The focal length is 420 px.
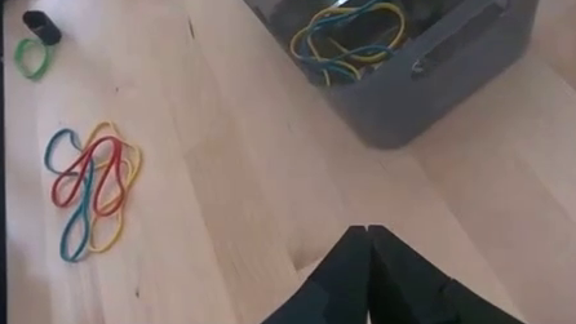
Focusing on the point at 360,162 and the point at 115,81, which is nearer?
the point at 360,162

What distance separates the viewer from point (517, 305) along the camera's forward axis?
7.35 inches

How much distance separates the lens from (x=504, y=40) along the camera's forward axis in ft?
0.708

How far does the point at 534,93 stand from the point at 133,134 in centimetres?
30.2

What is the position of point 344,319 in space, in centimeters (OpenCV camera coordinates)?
(0.8, 2.3, 6.0)

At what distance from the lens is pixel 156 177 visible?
0.332 metres

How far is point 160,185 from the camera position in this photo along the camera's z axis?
326 mm

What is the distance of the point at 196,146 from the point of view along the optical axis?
327 mm

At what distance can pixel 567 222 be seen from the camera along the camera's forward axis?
192 millimetres

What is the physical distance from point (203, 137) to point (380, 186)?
0.148 meters

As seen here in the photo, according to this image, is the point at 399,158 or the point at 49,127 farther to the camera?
the point at 49,127

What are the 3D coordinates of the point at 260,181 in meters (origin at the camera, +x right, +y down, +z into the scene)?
(-0.018, 0.013, 0.287)

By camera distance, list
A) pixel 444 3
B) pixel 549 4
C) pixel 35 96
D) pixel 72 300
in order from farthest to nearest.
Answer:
pixel 35 96, pixel 72 300, pixel 444 3, pixel 549 4

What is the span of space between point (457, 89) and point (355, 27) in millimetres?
99

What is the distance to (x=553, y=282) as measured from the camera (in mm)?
184

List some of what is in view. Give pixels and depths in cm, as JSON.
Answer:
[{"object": "bin", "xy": [432, 69], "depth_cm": 20.4}]

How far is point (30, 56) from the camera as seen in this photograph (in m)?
0.506

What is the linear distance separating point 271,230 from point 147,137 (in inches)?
5.97
